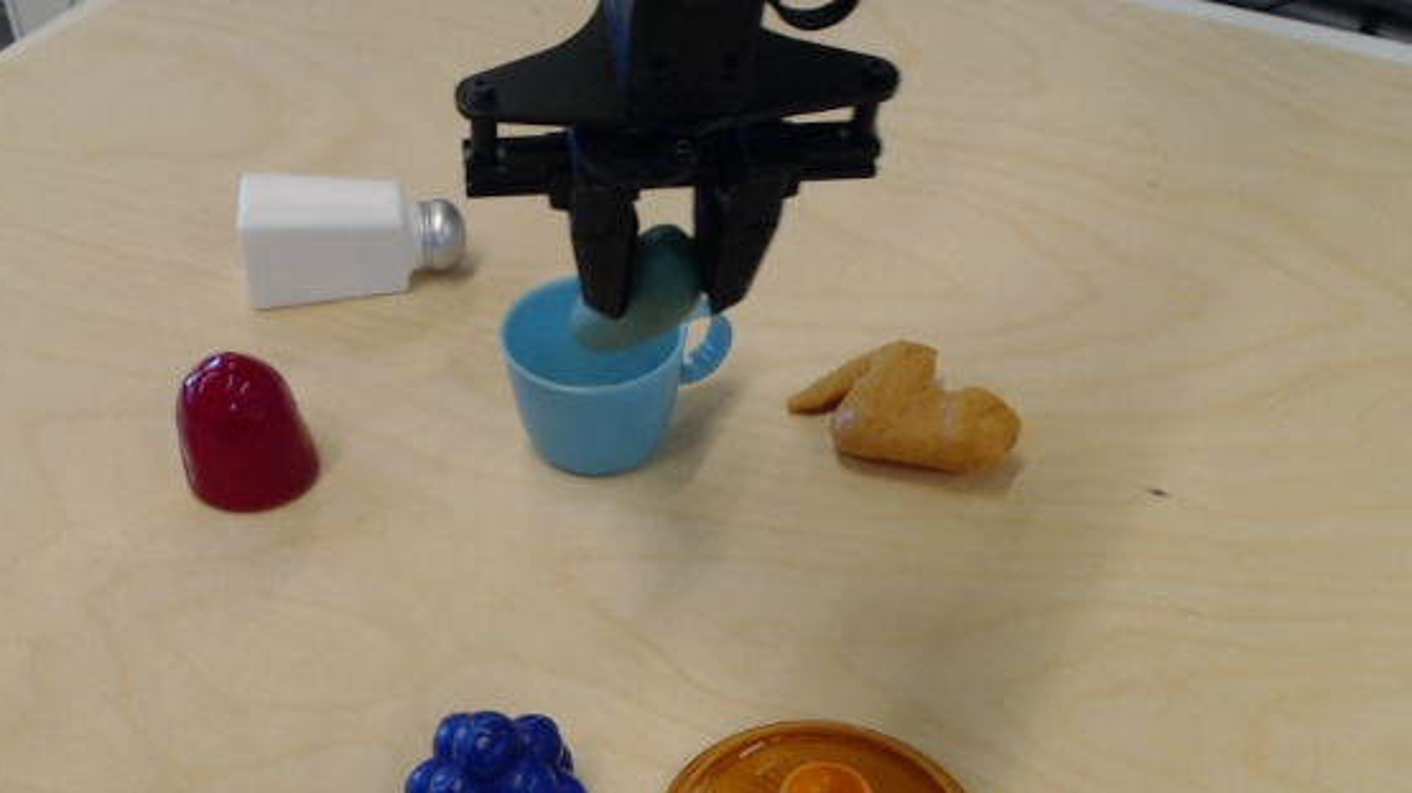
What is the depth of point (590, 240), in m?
0.376
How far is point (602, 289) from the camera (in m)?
0.393
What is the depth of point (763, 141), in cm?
36.7
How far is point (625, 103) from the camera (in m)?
0.350
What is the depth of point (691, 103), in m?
0.347
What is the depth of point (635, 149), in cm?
37.0
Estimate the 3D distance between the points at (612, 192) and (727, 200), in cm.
3.1
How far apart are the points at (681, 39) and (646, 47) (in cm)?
0.8
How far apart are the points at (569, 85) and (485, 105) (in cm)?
2.0
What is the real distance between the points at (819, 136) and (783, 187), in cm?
1.8
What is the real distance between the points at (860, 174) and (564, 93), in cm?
7.9
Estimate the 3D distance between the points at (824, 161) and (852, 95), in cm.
2.2
